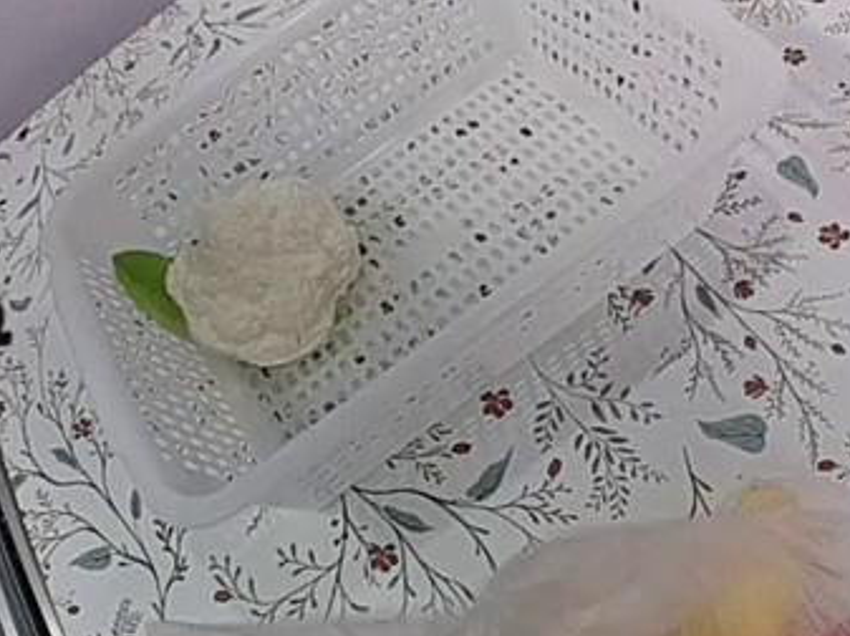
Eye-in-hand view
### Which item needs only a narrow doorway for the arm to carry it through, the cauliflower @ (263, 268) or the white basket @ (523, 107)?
the cauliflower

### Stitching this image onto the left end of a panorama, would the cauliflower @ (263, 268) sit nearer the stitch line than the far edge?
no

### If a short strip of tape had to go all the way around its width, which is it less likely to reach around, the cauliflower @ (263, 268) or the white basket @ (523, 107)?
the white basket

